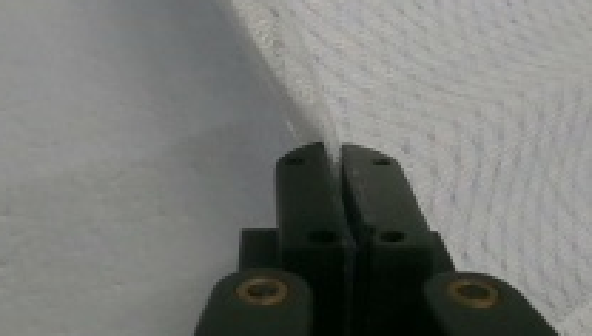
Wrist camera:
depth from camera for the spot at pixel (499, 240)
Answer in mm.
148 millimetres
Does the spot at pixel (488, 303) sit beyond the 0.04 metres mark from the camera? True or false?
true
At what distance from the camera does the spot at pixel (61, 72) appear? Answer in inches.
4.8 inches
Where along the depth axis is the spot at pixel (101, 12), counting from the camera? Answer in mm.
132 millimetres
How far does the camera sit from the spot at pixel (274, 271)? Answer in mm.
79 millimetres
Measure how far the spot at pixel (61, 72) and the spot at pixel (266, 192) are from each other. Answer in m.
0.047 metres
